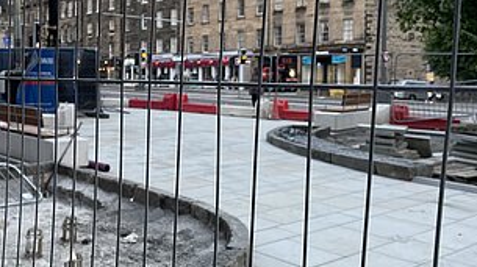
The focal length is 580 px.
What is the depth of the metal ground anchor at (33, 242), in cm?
452.3
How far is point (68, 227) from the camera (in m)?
4.92
